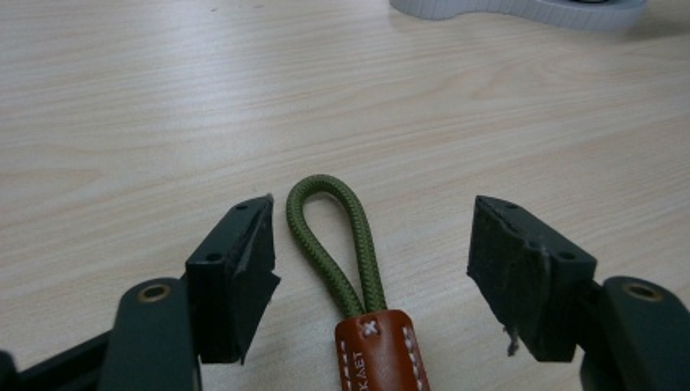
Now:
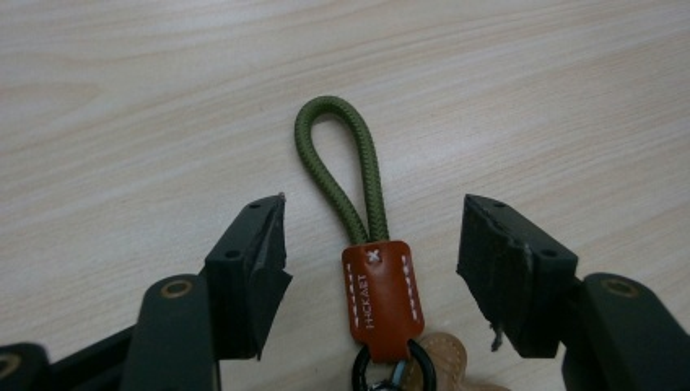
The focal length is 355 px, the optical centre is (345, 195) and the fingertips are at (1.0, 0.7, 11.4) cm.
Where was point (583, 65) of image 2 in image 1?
[561, 151]
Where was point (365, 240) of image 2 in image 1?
[360, 312]
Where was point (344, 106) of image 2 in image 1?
[335, 183]
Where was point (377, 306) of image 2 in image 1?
[376, 388]
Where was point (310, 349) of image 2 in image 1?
out of view
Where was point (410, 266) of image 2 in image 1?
[414, 340]
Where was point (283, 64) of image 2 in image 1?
[278, 152]
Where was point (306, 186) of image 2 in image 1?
[297, 261]
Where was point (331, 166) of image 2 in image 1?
[322, 240]
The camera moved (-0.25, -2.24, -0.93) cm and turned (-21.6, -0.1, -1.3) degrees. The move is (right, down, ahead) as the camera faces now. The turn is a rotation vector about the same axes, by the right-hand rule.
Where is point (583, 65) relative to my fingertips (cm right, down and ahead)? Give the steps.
In image 1: (561, 151)
Lens distortion: small
Without the rotation = (561, 151) rotated by (21.6, 0.1, 1.3) degrees = (592, 7)
Disparity in y = 7 − 65 = -58 px
Pixels from centre = 7 − 195 = -188 px
Depth = (focal length × move down − pixels from centre × move ahead) ÷ disparity = (355 × (-2.24) − (-188) × (-0.93)) ÷ (-58) = (-795.2 − 174.84) ÷ (-58) = -970.04 ÷ (-58) = 16.7 cm
Right of the camera ≈ 11.4 cm
Down from the camera ≈ -6.2 cm
From the fingertips = (right, down, depth) − fingertips = (11.4, -6.2, 16.7) − (1.0, 0.7, 11.4) = (10.4, -6.9, 5.3) cm
Would the fingertips close on that exact spot? no
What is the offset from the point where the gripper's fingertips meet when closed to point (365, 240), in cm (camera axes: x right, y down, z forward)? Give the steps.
In image 1: (360, 312)
Lens distortion: small
Without the rotation = (360, 312) rotated by (21.6, 0.1, 1.3) degrees = (359, 174)
Disparity in y = 174 − 240 = -66 px
Pixels from centre = 174 − 195 = -21 px
Depth = (focal length × move down − pixels from centre × move ahead) ÷ disparity = (355 × (-2.24) − (-21) × (-0.93)) ÷ (-66) = (-795.2 − 19.53) ÷ (-66) = -814.73 ÷ (-66) = 12.3 cm
Right of the camera = (x − centre x) × depth ÷ focal length = (365 − 345) × 12.3 ÷ 355 = 0.7 cm
Down from the camera = (y − centre y) × depth ÷ focal length = (240 − 195) × 12.3 ÷ 355 = 1.6 cm
From the fingertips = (right, down, depth) − fingertips = (0.7, 1.6, 12.3) − (1.0, 0.7, 11.4) = (-0.3, 0.9, 0.9) cm
Would the fingertips close on that exact spot? maybe
